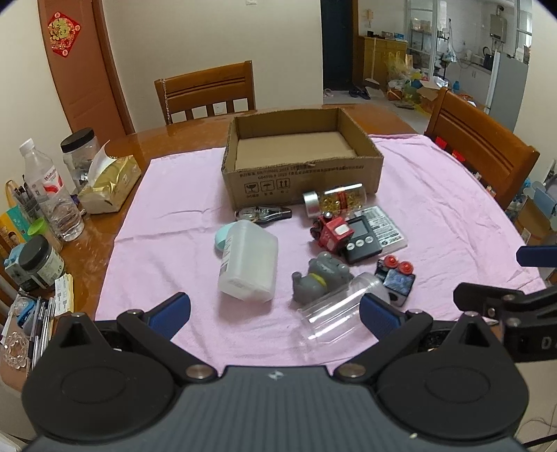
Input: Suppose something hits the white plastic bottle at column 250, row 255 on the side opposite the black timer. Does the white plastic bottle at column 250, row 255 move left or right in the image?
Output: Right.
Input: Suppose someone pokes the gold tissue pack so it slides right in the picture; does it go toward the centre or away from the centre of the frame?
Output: Toward the centre.
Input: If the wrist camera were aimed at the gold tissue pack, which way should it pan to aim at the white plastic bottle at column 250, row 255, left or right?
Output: Right.
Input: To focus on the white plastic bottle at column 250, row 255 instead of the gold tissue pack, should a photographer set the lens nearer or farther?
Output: Nearer.
